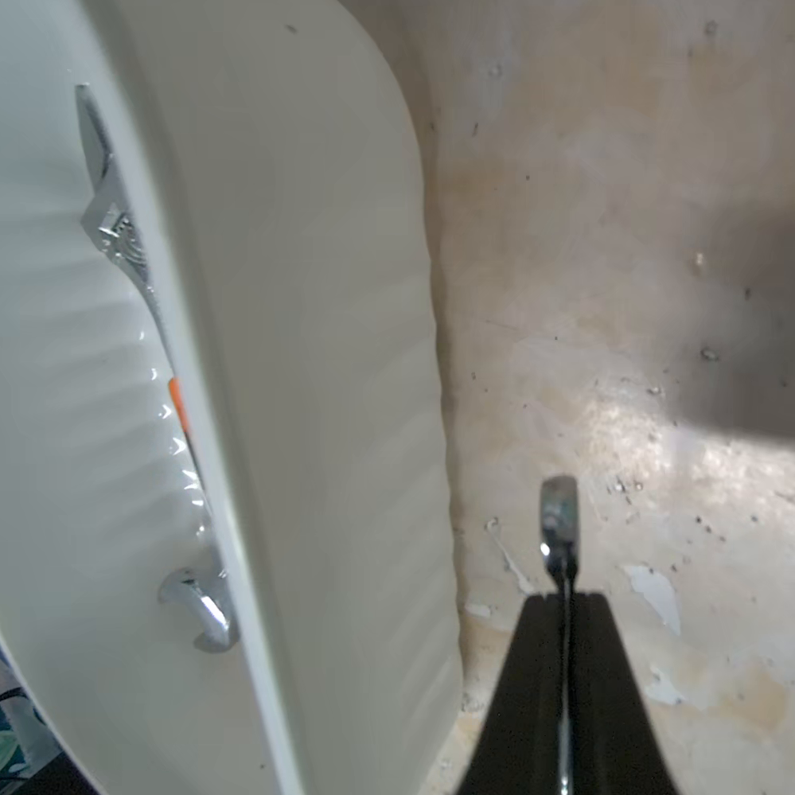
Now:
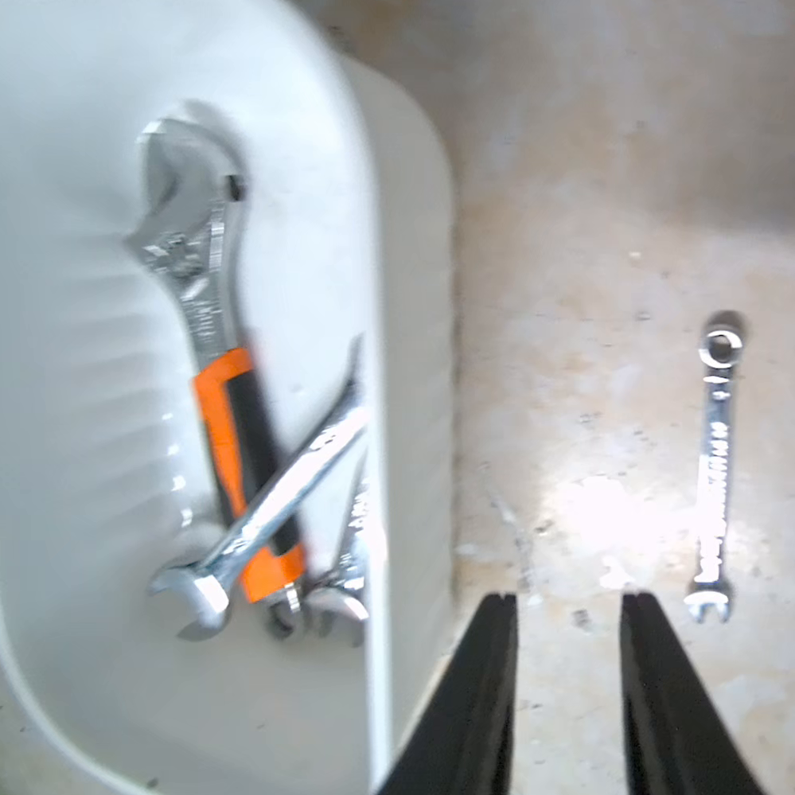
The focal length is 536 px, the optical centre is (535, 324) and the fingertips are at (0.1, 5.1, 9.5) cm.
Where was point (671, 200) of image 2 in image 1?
[762, 166]
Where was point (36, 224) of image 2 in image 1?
out of view
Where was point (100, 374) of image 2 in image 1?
[80, 372]
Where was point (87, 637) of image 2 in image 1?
[98, 648]
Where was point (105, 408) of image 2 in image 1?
[92, 409]
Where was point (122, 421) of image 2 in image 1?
[116, 421]
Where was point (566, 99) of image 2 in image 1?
out of view
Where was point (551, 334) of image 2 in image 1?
[571, 366]
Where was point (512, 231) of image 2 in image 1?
[509, 213]
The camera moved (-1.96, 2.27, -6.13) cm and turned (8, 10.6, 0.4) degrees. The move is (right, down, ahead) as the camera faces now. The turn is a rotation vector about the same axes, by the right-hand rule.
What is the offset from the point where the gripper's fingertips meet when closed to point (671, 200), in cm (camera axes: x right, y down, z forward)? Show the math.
Same point in image 1: (762, 166)
Lens distortion: small
Corrected for the turn = (762, 166) rotated by (-8, -10.6, -0.4) degrees = (647, 250)
Parallax in y = 250 - 200 = 50 px
Pixels from centre = 250 - 324 = -74 px
Depth = (focal length * move down - pixels from centre * move ahead) / parallax = (536 * 2.27 - (-74) * (-6.13)) / 50 = (1216.72 - 453.62) / 50 = 763.1 / 50 = 15.3 cm
Right of the camera ≈ 3.9 cm
Down from the camera ≈ -3.3 cm
Offset = (right, down, depth) - fingertips = (3.9, -3.3, 15.3) - (0.1, 5.1, 9.5) = (3.8, -8.4, 5.8) cm
If I closed now, would that point be between the fingertips? no
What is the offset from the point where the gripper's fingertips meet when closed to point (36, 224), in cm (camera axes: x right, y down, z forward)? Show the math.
Same point in image 1: out of view, so can't triangulate
Depth ≈ 19.0 cm
Right of the camera ≈ -17.8 cm
Down from the camera ≈ -3.3 cm
Offset = (right, down, depth) - fingertips = (-17.8, -3.3, 19.0) - (0.1, 5.1, 9.5) = (-17.9, -8.4, 9.5) cm
If I closed now, would that point be between the fingertips? no
